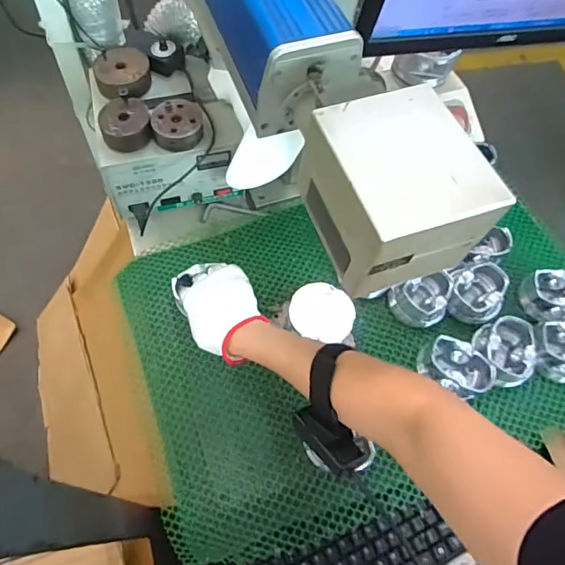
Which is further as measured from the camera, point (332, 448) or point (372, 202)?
point (332, 448)

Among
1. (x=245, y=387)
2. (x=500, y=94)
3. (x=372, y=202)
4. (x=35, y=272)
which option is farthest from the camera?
(x=500, y=94)

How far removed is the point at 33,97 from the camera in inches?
62.66

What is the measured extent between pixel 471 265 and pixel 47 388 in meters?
1.12

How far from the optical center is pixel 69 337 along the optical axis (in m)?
1.16

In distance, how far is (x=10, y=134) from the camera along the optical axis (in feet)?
5.03

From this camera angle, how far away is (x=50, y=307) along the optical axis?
50.21 inches

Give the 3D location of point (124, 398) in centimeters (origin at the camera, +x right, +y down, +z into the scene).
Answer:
(-33.6, 24.1, 100.2)

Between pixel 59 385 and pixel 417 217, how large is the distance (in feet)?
3.83

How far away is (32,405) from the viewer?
1300mm

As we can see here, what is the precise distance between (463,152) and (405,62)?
1.952ft

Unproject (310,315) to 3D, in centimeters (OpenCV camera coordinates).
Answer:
(3.3, 3.9, 60.9)

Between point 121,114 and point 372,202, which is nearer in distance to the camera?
point 372,202

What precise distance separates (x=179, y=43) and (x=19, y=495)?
663mm

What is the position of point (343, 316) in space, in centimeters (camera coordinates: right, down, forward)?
(7.6, 4.0, 61.5)

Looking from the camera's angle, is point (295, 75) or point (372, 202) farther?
point (295, 75)

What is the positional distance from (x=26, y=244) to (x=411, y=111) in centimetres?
160.8

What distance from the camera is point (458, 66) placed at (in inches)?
83.08

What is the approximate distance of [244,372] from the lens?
0.65m

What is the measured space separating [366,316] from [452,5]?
41.5 cm

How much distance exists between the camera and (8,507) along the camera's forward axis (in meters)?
0.27

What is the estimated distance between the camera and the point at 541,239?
78.8 centimetres

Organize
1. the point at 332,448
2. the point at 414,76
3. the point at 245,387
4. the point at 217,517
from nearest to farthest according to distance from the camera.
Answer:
1. the point at 332,448
2. the point at 217,517
3. the point at 245,387
4. the point at 414,76
